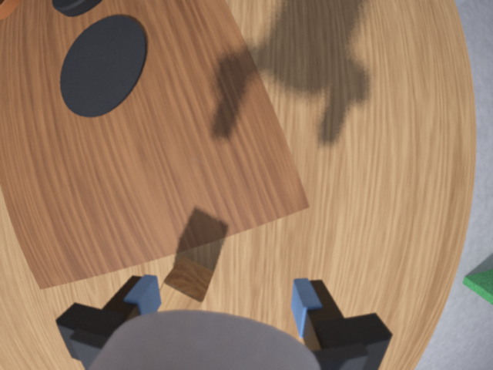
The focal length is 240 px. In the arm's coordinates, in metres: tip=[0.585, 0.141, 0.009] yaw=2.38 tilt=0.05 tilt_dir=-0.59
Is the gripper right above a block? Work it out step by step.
Block: pixel (185, 286)
Spot straight below the gripper: (238, 237)
Gap right in the picture ≈ -0.033 m
Gap up in the picture ≈ -0.025 m
Picture right, in the arm's axes = (cos(yaw), sin(yaw)) = (cos(2.38), sin(2.38)) = (-0.724, 0.690)
Picture up, in the arm's axes = (-sin(yaw), cos(yaw)) = (-0.690, -0.724)
Move = gap right × picture right + gap up × picture up = -0.033 × (-0.724, 0.690) + (-0.025) × (-0.690, -0.724) = (0.041, -0.005) m
Goal = tip + move = (0.585, 0.141) + (0.041, -0.005) = (0.626, 0.136) m
Distance to move = √(0.041² + (-0.005)²) = 0.041 m
Lined up (within 0.02 m)? 0.041 ≥ 0.02, so no
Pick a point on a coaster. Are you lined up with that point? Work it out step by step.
Coaster: pixel (102, 66)
Spot straight below the gripper: (238, 237)
Gap right in the picture ≈ -0.122 m
Gap up in the picture ≈ 0.146 m
Picture right, in the arm's axes = (cos(yaw), sin(yaw)) = (cos(2.38), sin(2.38)) = (-0.724, 0.690)
Picture up, in the arm's axes = (-sin(yaw), cos(yaw)) = (-0.690, -0.724)
Move = gap right × picture right + gap up × picture up = -0.122 × (-0.724, 0.690) + 0.146 × (-0.690, -0.724) = (-0.012, -0.190) m
Goal = tip + move = (0.585, 0.141) + (-0.012, -0.190) = (0.573, -0.049) m
Distance to move = √((-0.012)² + (-0.190)²) = 0.190 m
Lined up (within 0.02 m)? 0.190 ≥ 0.02, so no
